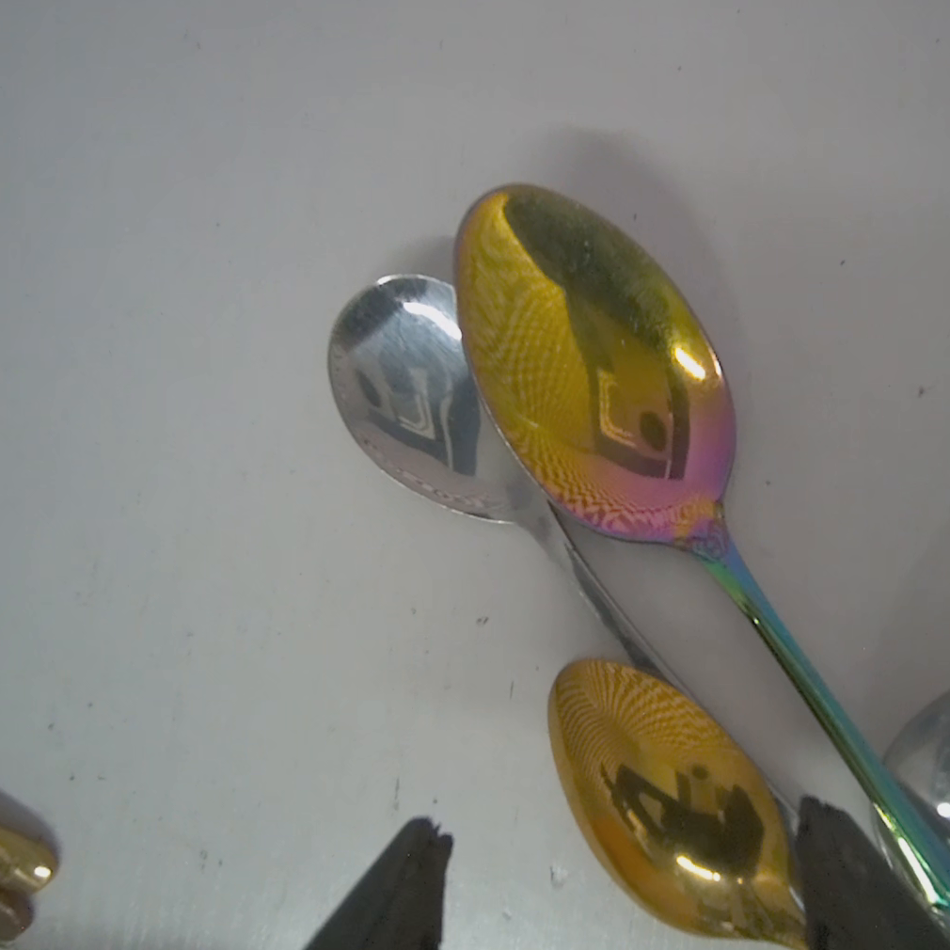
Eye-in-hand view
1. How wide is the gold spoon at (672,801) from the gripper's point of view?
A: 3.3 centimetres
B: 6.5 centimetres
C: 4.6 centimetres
A
